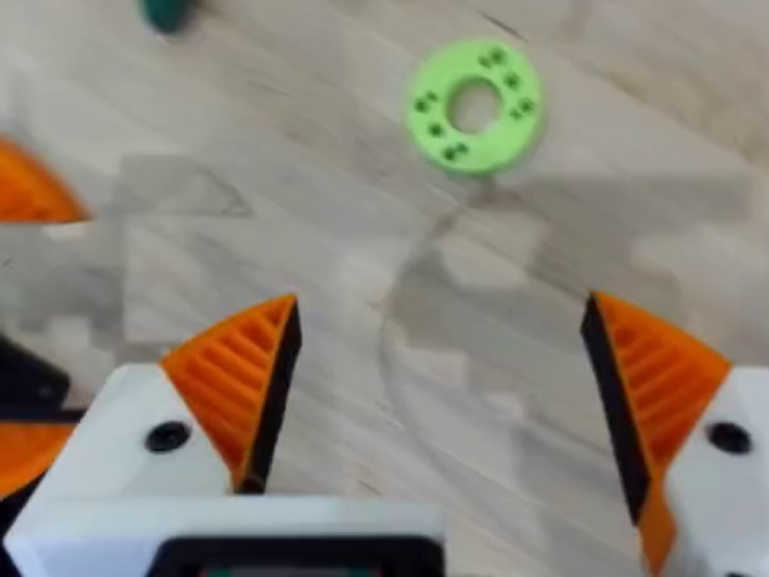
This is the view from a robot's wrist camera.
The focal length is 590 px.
The true width of the light green disc is 8.7cm.
Looking through the camera, the light green disc is about 38.1cm away.
